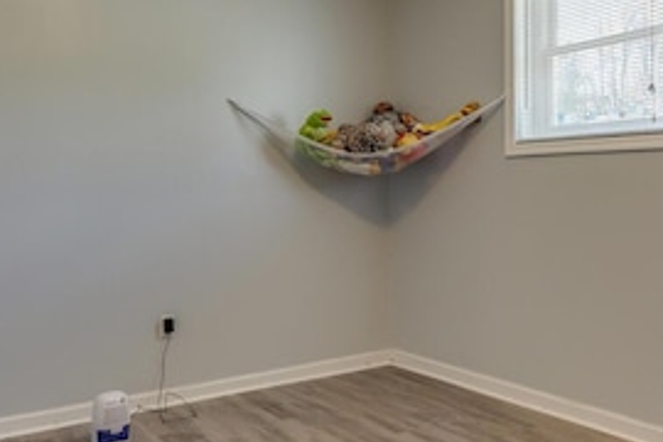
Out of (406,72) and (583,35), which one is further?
(406,72)

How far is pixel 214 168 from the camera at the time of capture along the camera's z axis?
402cm

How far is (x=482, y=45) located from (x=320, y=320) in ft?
6.03

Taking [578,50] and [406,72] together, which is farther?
[406,72]

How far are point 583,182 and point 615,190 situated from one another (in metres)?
0.19

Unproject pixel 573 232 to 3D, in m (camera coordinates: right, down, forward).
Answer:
(1.15, 0.05, 3.32)

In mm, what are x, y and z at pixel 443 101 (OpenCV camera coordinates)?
(660, -693, 4159)

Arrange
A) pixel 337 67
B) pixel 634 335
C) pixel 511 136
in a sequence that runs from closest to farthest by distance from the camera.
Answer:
pixel 634 335, pixel 511 136, pixel 337 67

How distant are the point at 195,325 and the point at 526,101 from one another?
208 centimetres

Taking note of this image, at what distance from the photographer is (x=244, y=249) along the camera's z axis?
412cm

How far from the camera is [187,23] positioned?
3909mm

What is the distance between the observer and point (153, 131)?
12.6 feet

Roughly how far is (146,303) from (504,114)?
2.05 m

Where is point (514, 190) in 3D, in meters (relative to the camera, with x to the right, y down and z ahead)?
(0.95, -0.16, 3.66)

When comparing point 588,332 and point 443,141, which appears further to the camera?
point 443,141

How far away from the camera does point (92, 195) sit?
3699mm

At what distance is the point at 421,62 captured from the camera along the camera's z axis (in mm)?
4321

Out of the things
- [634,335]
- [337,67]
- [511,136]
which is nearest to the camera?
[634,335]

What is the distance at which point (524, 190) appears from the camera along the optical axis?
360cm

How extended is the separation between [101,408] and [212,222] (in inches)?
43.7

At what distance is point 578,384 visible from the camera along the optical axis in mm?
3327

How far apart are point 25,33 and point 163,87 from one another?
0.65m

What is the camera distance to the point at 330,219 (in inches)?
173
